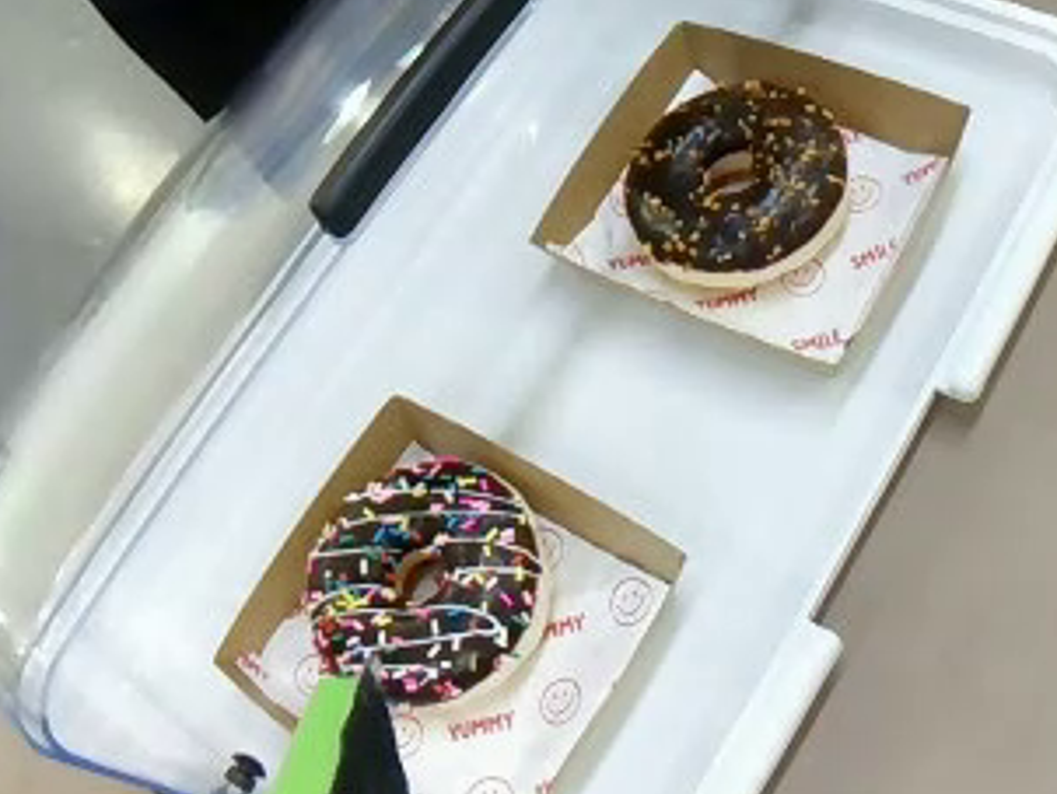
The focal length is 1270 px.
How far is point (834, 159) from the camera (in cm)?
50.6
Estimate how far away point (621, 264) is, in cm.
50.8
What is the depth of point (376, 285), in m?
0.55
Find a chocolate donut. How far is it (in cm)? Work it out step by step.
Pixel: (736, 183)
Edges: (637, 236), (840, 134)
Apparent span = √((840 - 637)² + (236 - 134)²) = 227 px
Real span ≈ 9.2 cm
Depth = focal length · real span / apparent span = 1270 · 9.2 / 227 = 51.5 cm
